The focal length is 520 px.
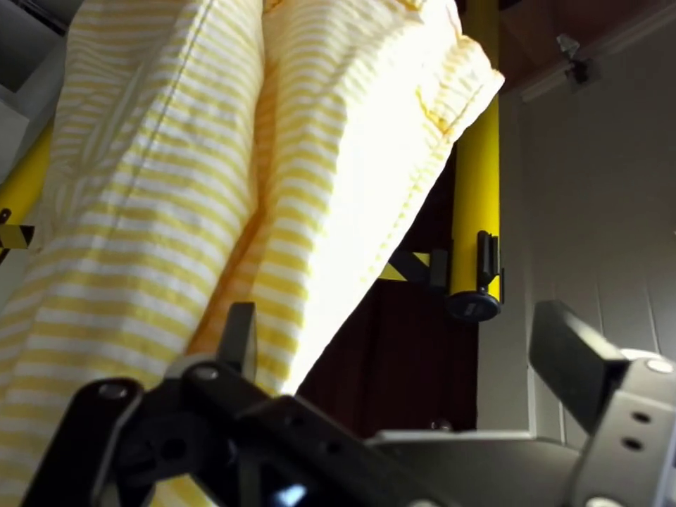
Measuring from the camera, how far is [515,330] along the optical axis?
3.861ft

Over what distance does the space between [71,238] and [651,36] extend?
1.546 meters

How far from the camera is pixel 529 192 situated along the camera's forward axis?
53.44 inches

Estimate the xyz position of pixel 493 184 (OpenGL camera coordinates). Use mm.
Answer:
(228, 101, -783)

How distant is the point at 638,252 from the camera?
107.7 cm

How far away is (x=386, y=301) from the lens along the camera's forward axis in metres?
1.560

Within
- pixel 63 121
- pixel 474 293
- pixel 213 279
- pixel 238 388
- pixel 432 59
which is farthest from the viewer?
pixel 474 293

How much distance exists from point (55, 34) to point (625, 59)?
1458 mm

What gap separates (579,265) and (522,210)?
9.06 inches

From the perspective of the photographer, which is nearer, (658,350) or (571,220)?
(658,350)

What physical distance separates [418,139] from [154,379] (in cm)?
21.2

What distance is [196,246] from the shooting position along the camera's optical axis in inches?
6.51

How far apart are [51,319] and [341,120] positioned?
13.4 centimetres

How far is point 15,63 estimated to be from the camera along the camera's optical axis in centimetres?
136.5

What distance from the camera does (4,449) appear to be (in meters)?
0.133

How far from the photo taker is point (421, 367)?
4.340 feet

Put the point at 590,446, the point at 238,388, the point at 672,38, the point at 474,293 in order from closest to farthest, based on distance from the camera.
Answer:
the point at 590,446 < the point at 238,388 < the point at 474,293 < the point at 672,38

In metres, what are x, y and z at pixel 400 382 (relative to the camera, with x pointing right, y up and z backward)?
(0.159, -0.332, -1.347)

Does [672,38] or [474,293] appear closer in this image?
[474,293]

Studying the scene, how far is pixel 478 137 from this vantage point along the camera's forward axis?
0.825 metres

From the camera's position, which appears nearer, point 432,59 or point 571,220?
point 432,59

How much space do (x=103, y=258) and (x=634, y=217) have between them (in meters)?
1.184

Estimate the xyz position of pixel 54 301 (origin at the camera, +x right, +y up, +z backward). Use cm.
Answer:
(-8.5, -1.5, -15.0)
